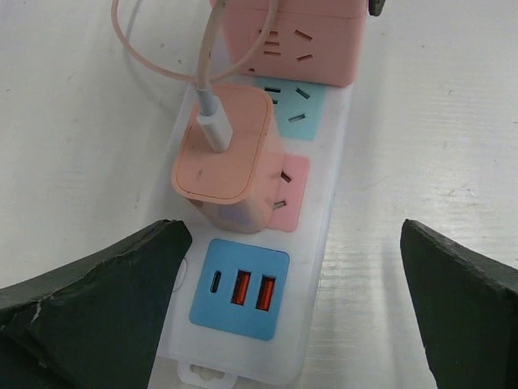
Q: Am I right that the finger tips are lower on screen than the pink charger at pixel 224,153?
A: Yes.
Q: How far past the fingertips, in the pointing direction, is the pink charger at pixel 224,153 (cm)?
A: 1.3 centimeters.
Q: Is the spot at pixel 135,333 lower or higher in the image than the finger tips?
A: Lower.
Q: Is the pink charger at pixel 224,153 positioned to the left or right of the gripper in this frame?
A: Left.
